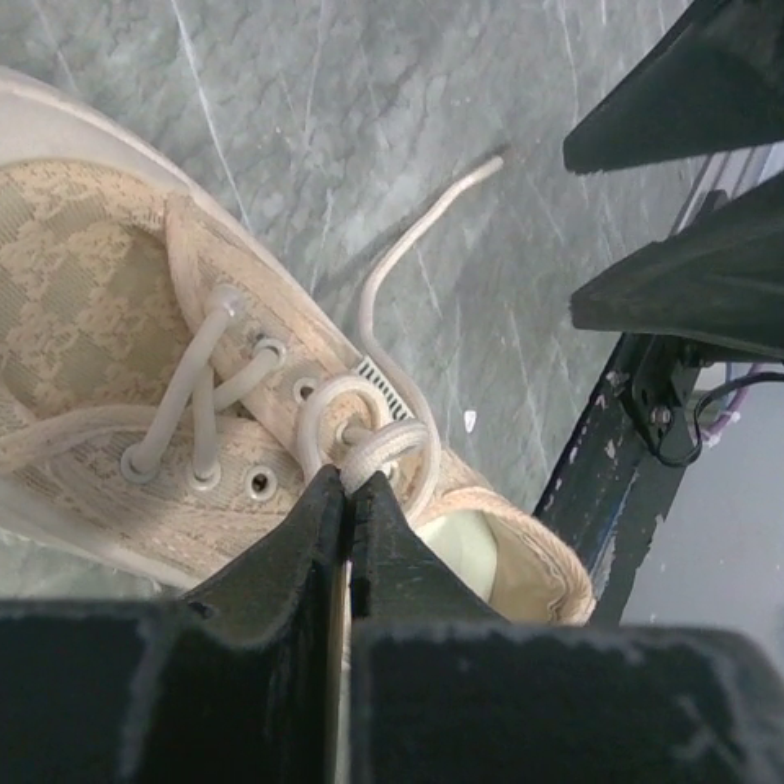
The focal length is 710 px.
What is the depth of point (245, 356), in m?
0.17
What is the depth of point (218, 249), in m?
0.17
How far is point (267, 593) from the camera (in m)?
0.08
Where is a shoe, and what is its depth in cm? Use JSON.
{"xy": [4, 298], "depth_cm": 14.2}
